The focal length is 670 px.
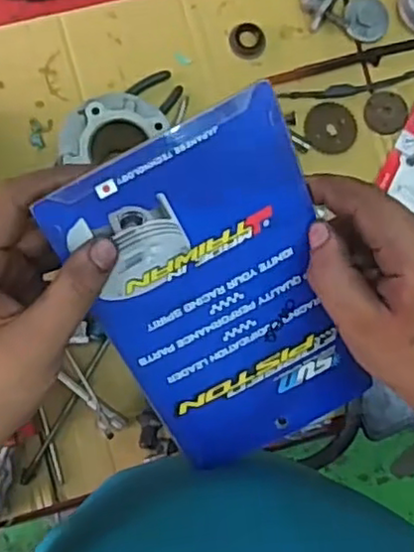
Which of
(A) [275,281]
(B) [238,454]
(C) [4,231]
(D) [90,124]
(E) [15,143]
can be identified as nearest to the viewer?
(C) [4,231]

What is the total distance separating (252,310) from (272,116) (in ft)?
0.34

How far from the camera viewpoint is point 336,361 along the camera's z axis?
40.1 centimetres

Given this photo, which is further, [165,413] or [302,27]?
[302,27]

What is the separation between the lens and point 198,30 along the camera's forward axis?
81.2 centimetres

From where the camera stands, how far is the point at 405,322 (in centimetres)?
33.0

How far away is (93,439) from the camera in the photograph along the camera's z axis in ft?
2.36

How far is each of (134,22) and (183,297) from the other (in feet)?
1.79

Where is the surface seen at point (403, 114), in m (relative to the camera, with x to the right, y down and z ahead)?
(0.233, -0.189, 0.824)

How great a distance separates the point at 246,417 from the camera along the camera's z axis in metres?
0.40

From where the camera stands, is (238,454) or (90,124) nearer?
(238,454)

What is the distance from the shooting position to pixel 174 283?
0.35 meters

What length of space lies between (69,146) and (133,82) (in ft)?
0.51

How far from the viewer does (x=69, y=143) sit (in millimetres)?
683

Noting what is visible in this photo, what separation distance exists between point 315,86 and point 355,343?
0.54 m

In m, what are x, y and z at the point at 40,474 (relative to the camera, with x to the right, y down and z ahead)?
(-0.180, 0.213, 0.706)

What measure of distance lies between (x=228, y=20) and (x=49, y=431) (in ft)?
1.69

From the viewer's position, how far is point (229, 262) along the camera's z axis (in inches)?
13.88

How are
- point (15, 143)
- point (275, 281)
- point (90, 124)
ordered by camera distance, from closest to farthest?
point (275, 281) → point (90, 124) → point (15, 143)

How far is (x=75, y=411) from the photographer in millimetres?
718

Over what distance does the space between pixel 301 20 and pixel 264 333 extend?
564 mm

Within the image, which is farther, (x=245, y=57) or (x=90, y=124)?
(x=245, y=57)

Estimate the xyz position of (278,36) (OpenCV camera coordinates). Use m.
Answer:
(0.083, -0.278, 0.824)
